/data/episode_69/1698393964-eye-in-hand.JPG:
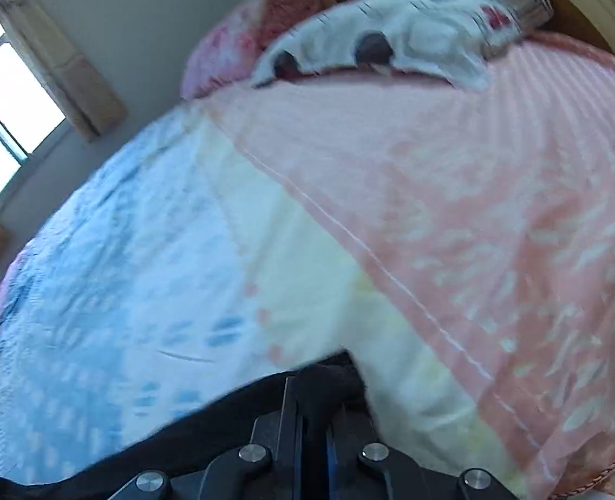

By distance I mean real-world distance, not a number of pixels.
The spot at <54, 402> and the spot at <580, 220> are 56.0 centimeters apart.
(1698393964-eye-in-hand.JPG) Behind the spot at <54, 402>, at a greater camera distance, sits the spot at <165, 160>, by 38.4 centimeters.
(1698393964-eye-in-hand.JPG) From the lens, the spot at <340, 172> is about 30.0 centimeters away.
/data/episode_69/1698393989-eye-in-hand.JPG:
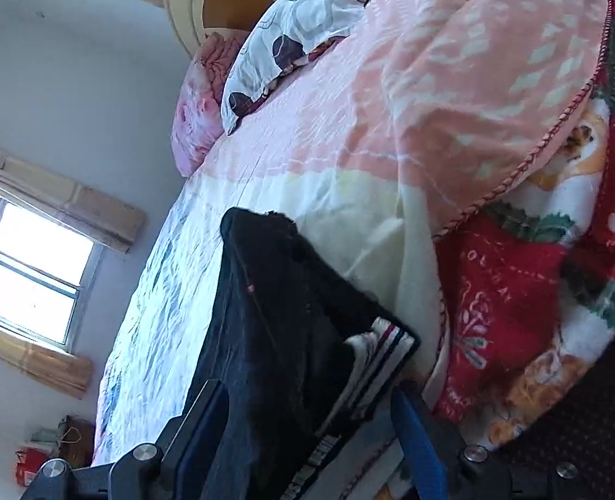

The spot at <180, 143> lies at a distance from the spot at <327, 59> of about 101.3 centimeters.
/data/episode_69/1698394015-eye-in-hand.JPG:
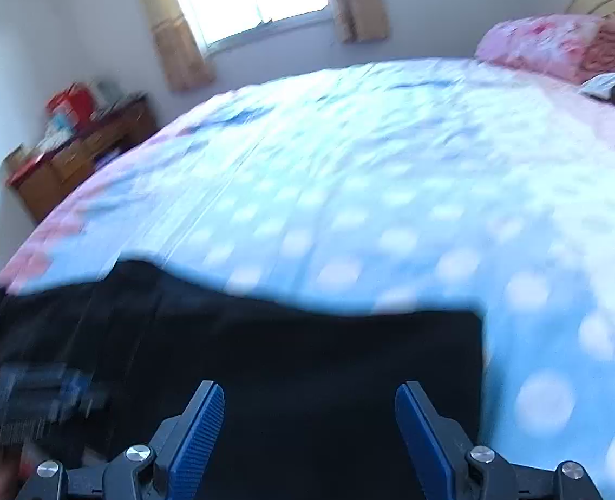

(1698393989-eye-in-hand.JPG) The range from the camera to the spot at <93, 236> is 194.5 centimeters.
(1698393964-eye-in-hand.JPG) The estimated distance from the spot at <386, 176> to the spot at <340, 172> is 5.7 centimeters.
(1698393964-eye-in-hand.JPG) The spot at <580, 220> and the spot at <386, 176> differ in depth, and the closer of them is the spot at <580, 220>.
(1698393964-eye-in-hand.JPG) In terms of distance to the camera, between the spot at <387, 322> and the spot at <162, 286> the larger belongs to the spot at <162, 286>.
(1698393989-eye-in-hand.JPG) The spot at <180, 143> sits 124.0 centimeters from the camera.
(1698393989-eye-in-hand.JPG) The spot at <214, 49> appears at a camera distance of 104.1 centimeters.
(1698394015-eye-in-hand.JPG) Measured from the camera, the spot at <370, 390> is 15.5 centimeters away.
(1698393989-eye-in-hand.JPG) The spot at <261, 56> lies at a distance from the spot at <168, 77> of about 187.5 centimeters.
